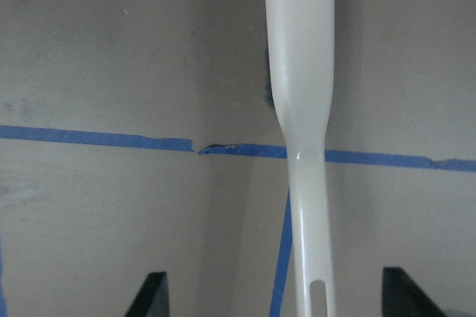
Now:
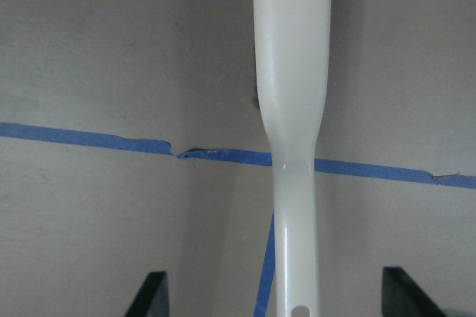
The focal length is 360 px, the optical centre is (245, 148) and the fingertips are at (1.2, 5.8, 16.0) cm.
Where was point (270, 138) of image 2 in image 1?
[285, 131]
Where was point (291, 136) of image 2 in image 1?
[304, 129]
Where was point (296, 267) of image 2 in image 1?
[315, 245]
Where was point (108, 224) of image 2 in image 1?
[136, 218]
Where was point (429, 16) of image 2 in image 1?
[423, 15]
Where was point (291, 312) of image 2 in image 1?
[309, 286]
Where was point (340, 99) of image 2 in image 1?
[344, 94]
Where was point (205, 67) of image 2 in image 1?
[221, 70]
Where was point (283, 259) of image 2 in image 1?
[299, 239]
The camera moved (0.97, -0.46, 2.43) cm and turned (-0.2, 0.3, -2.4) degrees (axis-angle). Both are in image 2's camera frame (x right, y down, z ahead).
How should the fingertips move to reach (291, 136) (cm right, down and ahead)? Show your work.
Same point in image 1: (304, 129)
Lens distortion: small, but the parallax is too slight for a reliable depth
Estimated depth ~ 19.3 cm
Right of the camera = (x - centre x) * depth / focal length = (291 - 245) * 19.3 / 360 = 2.5 cm
Down from the camera = (y - centre y) * depth / focal length = (136 - 148) * 19.3 / 360 = -0.6 cm
Offset = (right, down, depth) - fingertips = (2.5, -0.6, 19.3) - (1.2, 5.8, 16.0) = (1.3, -6.4, 3.3) cm
Would the fingertips close on that exact spot? no
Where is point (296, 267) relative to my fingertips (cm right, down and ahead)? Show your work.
Same point in image 1: (315, 245)
Lens distortion: small
Without the rotation = (315, 245) rotated by (0.2, -0.3, 2.4) degrees = (309, 246)
Disparity in y = 246 - 267 = -21 px
Pixels from centre = 246 - 148 = 98 px
Depth = (focal length * move down - pixels from centre * move ahead) / disparity = (360 * (-0.46) - 98 * 2.43) / (-21) = (-165.6 - 238.14) / (-21) = -403.74 / (-21) = 19.2 cm
Right of the camera = (x - centre x) * depth / focal length = (296 - 245) * 19.2 / 360 = 2.7 cm
Down from the camera = (y - centre y) * depth / focal length = (267 - 148) * 19.2 / 360 = 6.3 cm
Offset = (right, down, depth) - fingertips = (2.7, 6.3, 19.2) - (1.2, 5.8, 16.0) = (1.5, 0.5, 3.2) cm
Would the fingertips close on that exact spot? no
